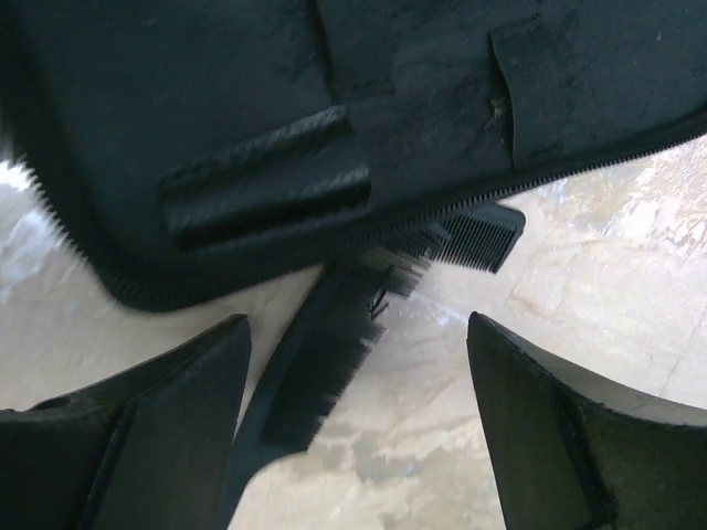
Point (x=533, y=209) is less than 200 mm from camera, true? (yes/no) Yes.
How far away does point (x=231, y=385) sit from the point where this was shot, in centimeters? Roughly 12.6 cm.
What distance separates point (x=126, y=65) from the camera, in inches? Roughly 4.0 in.
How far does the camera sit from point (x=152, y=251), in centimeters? Roughly 11.5 cm.
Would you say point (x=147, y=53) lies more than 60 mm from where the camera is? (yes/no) Yes.
